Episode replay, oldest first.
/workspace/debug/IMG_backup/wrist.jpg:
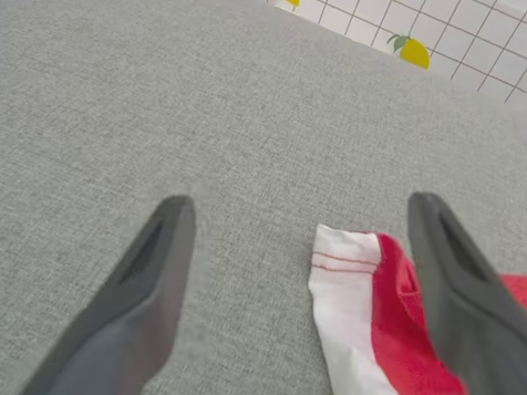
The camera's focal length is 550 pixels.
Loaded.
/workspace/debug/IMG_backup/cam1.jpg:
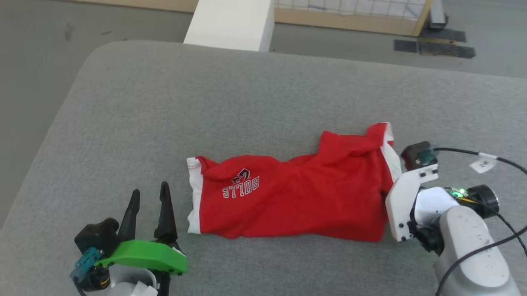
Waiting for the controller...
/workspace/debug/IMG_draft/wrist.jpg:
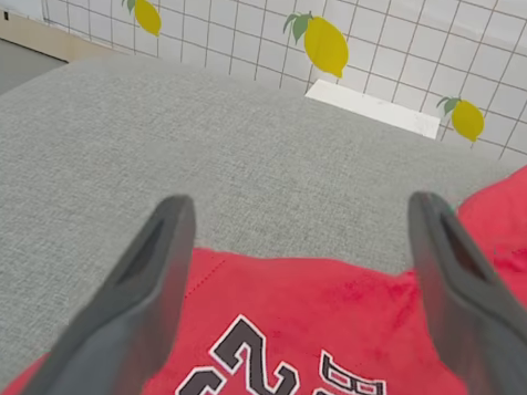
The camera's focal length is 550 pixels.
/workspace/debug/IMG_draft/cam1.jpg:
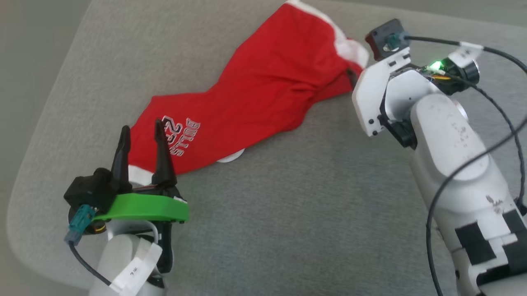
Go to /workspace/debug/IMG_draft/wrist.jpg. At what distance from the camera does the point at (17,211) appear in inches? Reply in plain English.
The point at (17,211) lies at roughly 10.8 inches from the camera.

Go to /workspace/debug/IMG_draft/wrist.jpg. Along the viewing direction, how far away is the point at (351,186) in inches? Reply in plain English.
The estimated depth of the point at (351,186) from the camera is 12.5 inches.

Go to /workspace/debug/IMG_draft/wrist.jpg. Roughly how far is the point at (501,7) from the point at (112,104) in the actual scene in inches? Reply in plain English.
The distance separating the point at (501,7) and the point at (112,104) is roughly 24.8 inches.

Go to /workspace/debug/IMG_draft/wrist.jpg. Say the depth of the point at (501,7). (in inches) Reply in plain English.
Along the camera's viewing axis, the point at (501,7) is 29.9 inches out.

